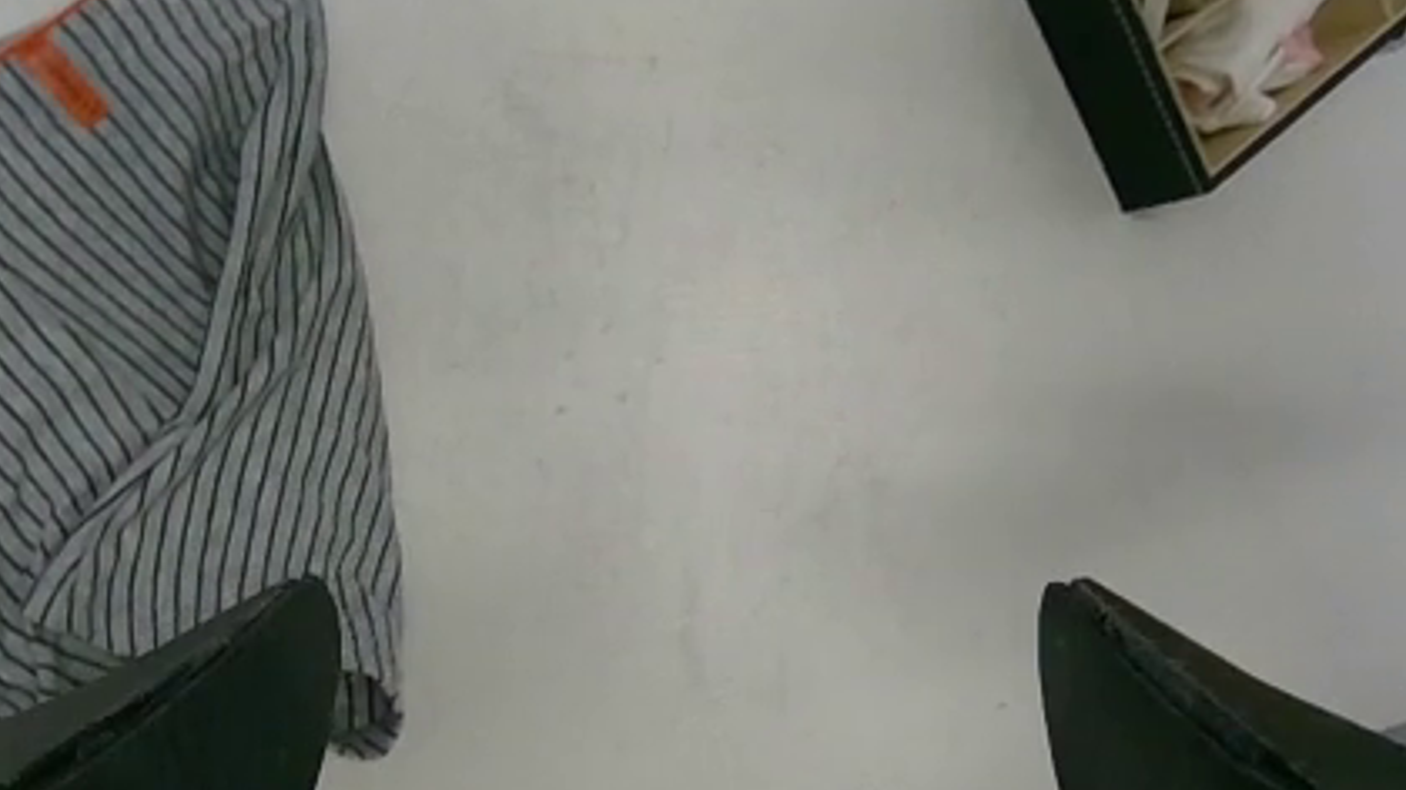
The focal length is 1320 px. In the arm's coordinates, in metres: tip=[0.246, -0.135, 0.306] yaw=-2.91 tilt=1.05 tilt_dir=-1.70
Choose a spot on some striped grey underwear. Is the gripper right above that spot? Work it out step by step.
Striped grey underwear: at (25, 376)
Where the gripper would land: (220, 551)
Gap right in the picture ≈ -0.055 m
Gap up in the picture ≈ 0.050 m
Picture right, in the arm's axes = (cos(yaw), sin(yaw)) = (cos(-2.91), sin(-2.91)) = (-0.973, -0.230)
Picture up, in the arm's axes = (-sin(yaw), cos(yaw)) = (0.230, -0.973)
Move = gap right * picture right + gap up * picture up = -0.055 * (-0.973, -0.230) + 0.050 * (0.230, -0.973) = (0.065, -0.036) m
Goal = tip + move = (0.246, -0.135) + (0.065, -0.036) = (0.311, -0.171) m
Length of the move = sqrt(0.065^2 + (-0.036)^2) = 0.074 m
Lined up (within 0.02 m)? 0.074 >= 0.02, so no
